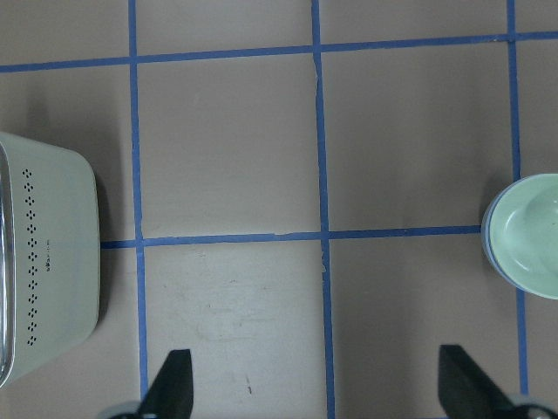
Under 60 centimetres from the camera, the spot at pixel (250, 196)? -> yep
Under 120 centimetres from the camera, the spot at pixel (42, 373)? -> yep
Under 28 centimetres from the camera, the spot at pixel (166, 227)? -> nope
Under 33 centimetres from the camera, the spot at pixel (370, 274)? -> nope
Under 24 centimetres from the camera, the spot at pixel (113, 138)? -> nope
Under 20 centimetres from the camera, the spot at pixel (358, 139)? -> nope
